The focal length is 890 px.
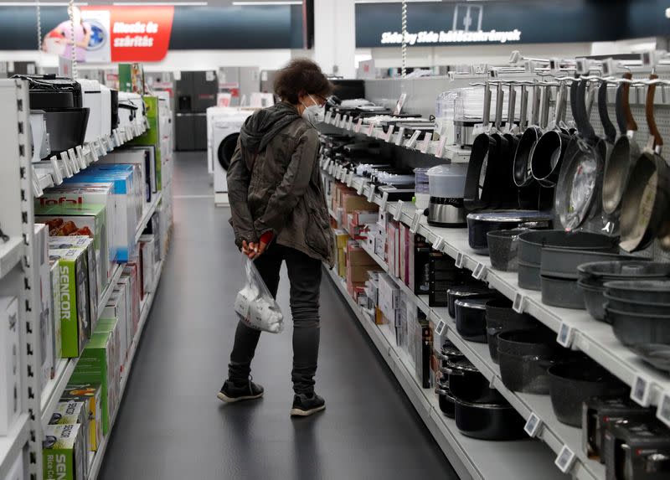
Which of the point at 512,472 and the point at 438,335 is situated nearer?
the point at 512,472

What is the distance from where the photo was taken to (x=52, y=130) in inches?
123

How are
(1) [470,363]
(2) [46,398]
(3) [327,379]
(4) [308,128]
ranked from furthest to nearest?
(3) [327,379]
(4) [308,128]
(1) [470,363]
(2) [46,398]

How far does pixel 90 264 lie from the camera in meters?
3.09

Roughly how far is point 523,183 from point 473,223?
27cm

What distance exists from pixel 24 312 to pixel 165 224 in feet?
19.9

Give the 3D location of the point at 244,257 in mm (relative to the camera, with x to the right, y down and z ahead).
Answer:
(-418, 82, 4133)

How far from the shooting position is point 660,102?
2.45 metres

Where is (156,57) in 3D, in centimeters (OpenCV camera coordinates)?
(-432, -441, 2148)

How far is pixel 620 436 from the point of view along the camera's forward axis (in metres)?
1.90

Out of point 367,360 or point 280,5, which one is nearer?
point 367,360

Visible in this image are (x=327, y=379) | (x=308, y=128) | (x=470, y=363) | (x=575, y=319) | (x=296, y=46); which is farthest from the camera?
(x=296, y=46)

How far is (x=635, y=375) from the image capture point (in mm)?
1644

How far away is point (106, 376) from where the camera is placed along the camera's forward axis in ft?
11.6

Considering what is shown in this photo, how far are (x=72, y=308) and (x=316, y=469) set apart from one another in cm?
125

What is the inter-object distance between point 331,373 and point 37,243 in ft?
8.68

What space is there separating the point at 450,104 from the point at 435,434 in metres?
1.43

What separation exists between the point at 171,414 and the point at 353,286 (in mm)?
2031

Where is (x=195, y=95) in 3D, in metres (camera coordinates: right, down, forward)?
(-3.24, -3.37, 20.66)

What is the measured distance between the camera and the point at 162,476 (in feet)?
11.3

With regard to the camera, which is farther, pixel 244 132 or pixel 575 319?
pixel 244 132

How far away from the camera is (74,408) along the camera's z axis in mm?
3035

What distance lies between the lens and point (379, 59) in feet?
69.1
